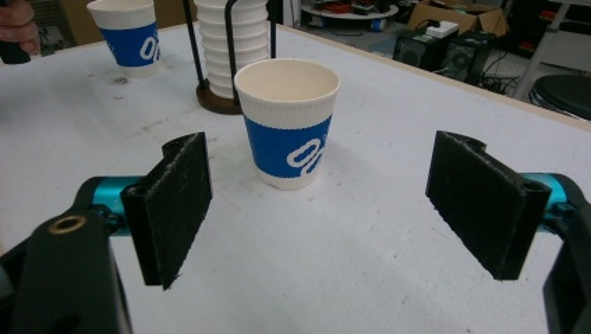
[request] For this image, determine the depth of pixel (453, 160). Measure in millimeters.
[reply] Roughly 93 mm
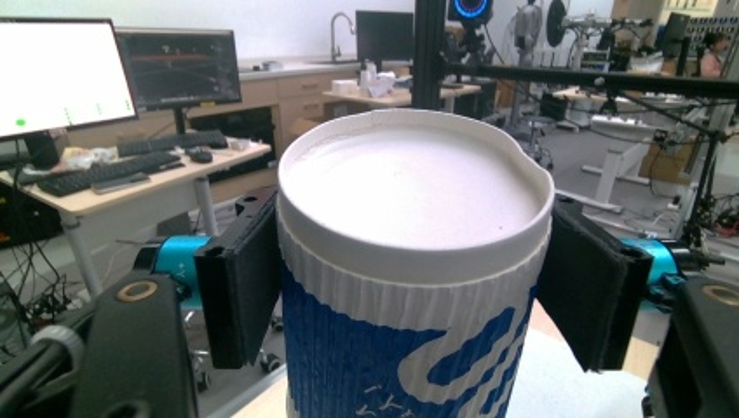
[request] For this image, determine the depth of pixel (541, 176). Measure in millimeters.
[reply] Roughly 84 mm
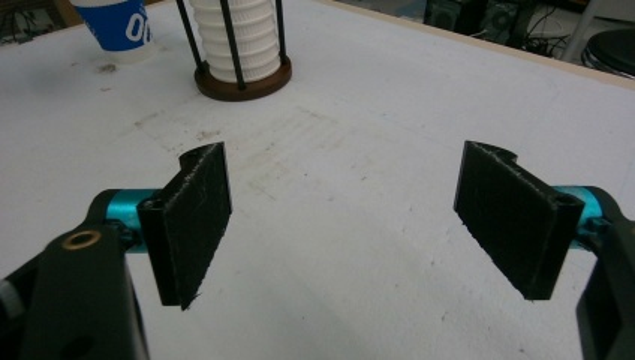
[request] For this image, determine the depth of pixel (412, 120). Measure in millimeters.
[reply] Roughly 299 mm
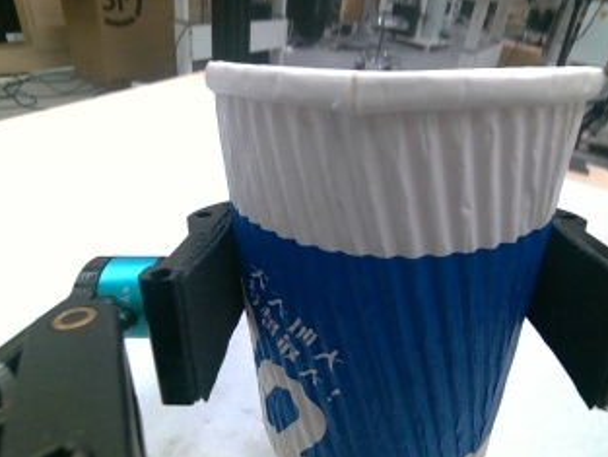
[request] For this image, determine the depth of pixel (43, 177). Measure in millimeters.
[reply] Roughly 261 mm
